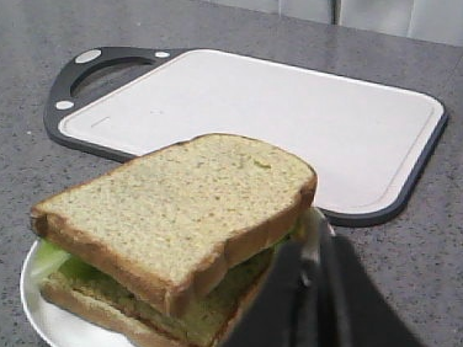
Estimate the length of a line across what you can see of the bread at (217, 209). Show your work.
True size ≈ 13.9 cm
Endpoints: (94, 266), (310, 167)
Size in pixels = √((310 − 94)² + (266 − 167)²) = 238 px
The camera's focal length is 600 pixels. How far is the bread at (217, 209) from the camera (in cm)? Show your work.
Distance from the camera = focal length × true size ÷ size in pixels = 600 × 13.9 ÷ 238 = 35.0 cm
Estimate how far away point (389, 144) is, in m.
0.526
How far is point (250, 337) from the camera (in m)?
0.080
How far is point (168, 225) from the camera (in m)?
0.319
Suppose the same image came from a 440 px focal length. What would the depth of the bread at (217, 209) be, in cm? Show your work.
Distance from the camera = focal length × true size ÷ size in pixels = 440 × 13.9 ÷ 238 = 25.7 cm
